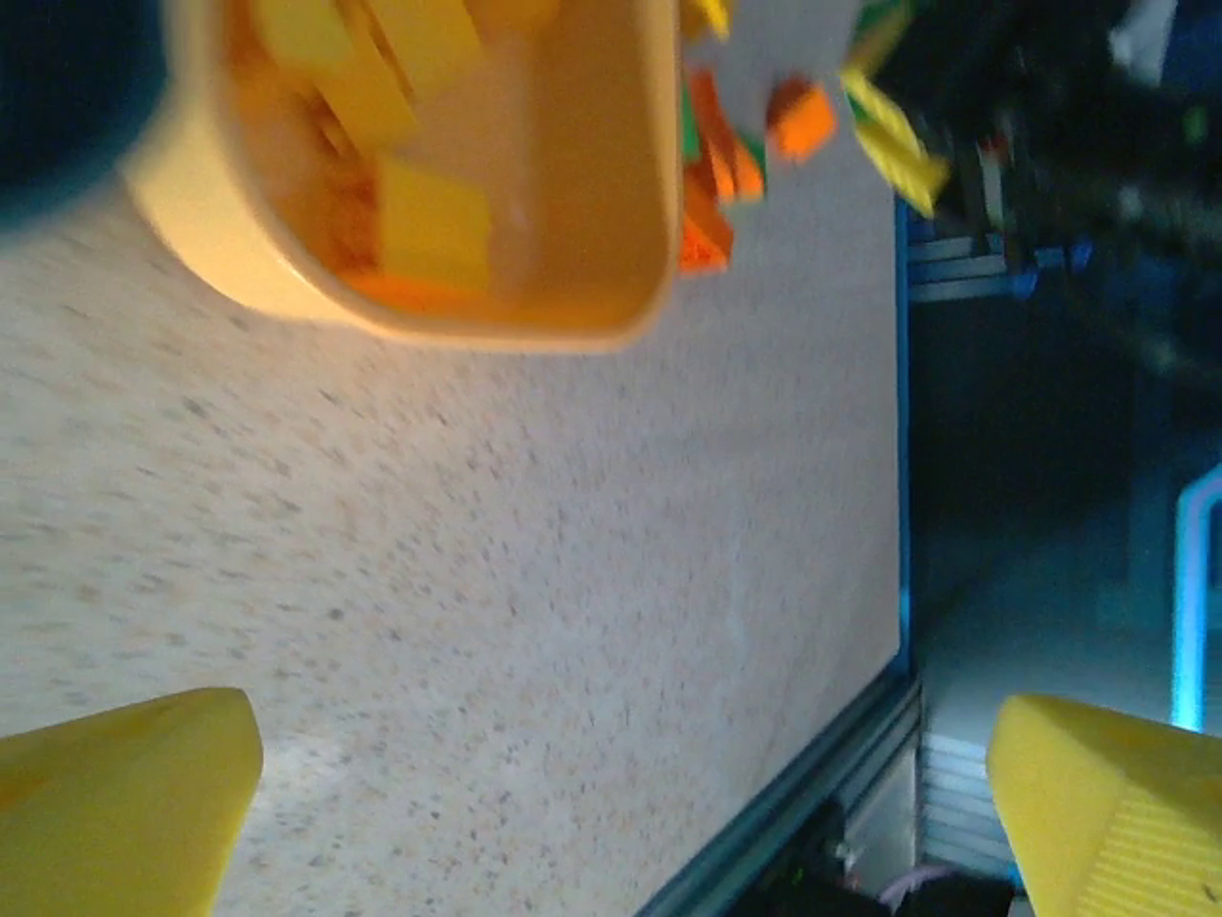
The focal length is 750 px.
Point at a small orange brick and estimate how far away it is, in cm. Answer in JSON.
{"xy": [799, 106], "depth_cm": 43.1}
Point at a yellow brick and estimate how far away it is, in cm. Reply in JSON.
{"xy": [430, 33], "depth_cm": 22.7}
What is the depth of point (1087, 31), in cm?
25.1
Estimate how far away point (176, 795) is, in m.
0.08
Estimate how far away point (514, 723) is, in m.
0.29
